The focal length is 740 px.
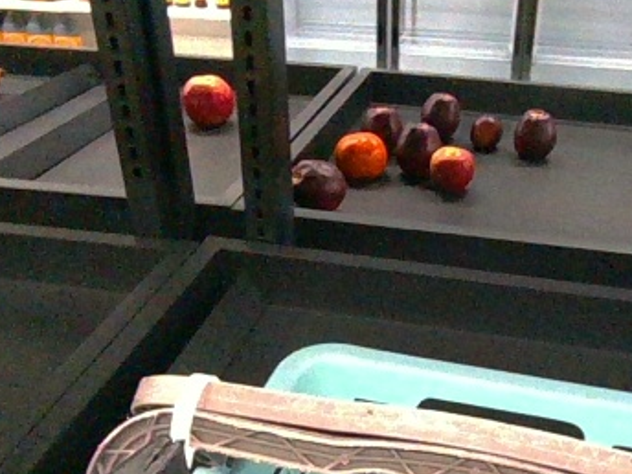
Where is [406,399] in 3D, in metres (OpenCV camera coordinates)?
(0.058, 0.103, 0.456)

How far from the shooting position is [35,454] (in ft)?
1.904

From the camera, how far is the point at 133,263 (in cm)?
91.8

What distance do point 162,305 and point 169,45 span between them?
310mm

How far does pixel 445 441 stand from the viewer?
0.255 meters

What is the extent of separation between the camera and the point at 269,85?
795 mm

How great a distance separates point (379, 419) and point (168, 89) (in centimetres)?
69.3

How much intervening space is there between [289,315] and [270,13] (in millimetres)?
322

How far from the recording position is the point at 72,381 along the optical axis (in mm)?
663

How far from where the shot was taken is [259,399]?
287 millimetres

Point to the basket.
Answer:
(563, 395)

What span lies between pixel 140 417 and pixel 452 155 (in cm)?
96.1

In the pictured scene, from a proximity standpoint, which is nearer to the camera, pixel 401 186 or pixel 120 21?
pixel 120 21

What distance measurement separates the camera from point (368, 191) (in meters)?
1.221

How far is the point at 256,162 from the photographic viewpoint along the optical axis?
85.0cm

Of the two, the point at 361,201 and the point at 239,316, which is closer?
the point at 239,316

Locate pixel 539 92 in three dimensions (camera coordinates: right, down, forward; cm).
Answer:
(46.9, -30.3, 152.4)

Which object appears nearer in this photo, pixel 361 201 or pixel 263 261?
pixel 263 261
